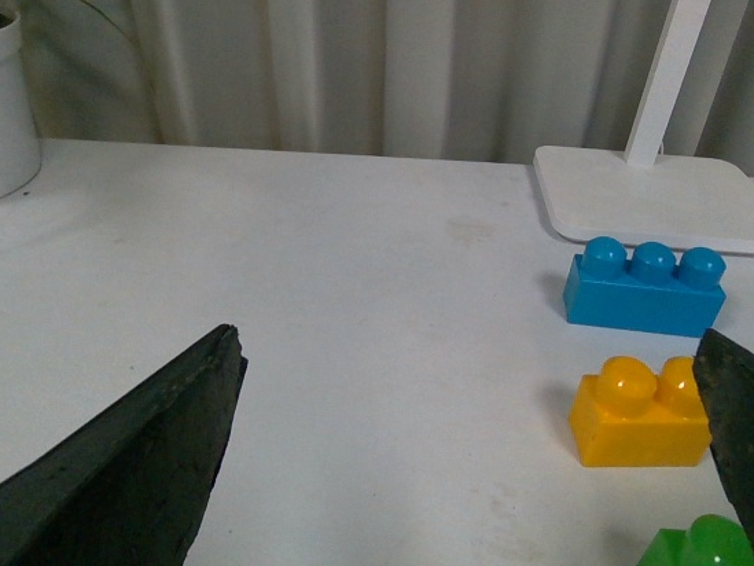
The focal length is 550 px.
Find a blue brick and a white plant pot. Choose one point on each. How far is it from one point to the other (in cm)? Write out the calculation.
Blue brick: at (646, 290), depth ≈ 36.5 cm
White plant pot: at (0, 106), depth ≈ 47.3 cm
Offset across the image ≈ 53.6 cm
Depth offset = 47.3 - 36.5 = 10.8 cm
Distance = √(offset across the image² + depth offset²) = √(53.6² + 10.8²) = 54.7 cm
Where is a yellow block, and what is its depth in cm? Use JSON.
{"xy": [642, 416], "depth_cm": 27.3}
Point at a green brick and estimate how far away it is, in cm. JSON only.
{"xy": [701, 546], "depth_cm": 20.7}
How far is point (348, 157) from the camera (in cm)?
61.2
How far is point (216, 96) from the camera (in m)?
0.651
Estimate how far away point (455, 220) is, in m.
0.502
